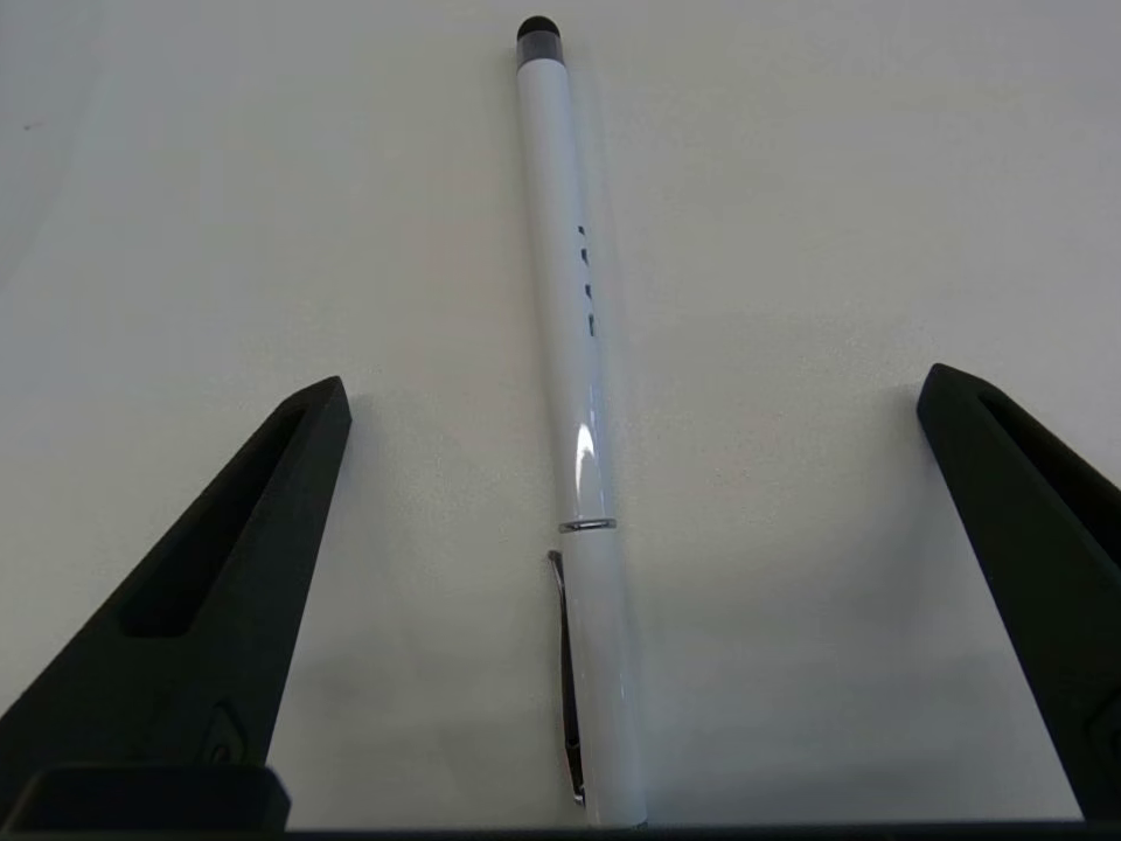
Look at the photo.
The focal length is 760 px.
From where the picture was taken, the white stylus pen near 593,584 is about 123 mm away.
